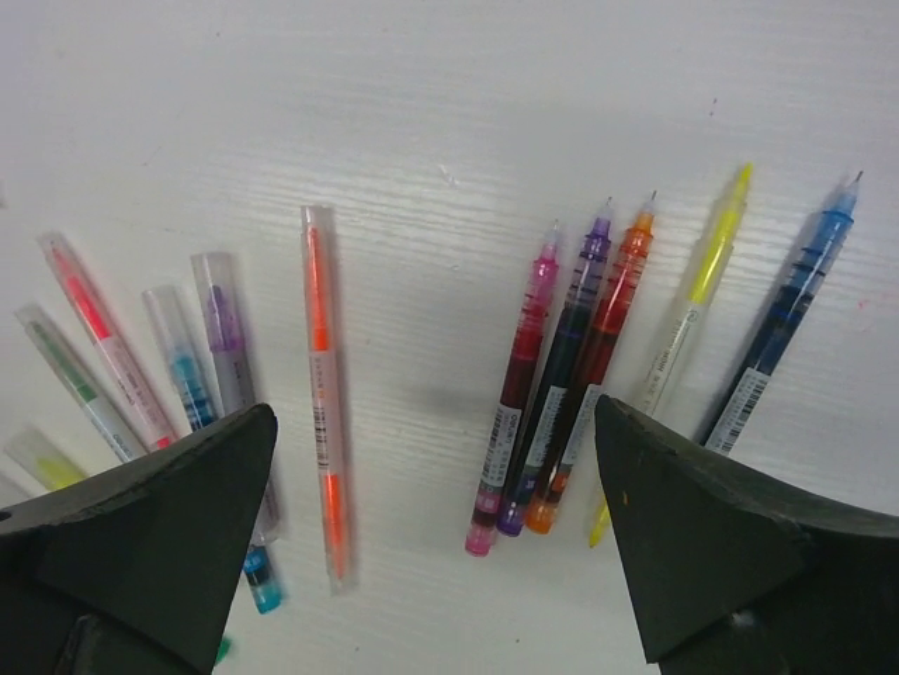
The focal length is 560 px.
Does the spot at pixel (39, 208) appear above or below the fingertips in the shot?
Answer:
above
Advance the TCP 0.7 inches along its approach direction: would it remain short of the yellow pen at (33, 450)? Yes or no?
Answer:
yes
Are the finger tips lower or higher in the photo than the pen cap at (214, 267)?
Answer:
lower
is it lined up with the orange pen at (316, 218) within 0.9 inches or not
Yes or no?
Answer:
no
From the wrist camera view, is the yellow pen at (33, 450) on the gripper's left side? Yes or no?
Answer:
yes
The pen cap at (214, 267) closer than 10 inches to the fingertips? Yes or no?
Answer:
yes
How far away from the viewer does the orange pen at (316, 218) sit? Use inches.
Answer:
approximately 8.2 inches
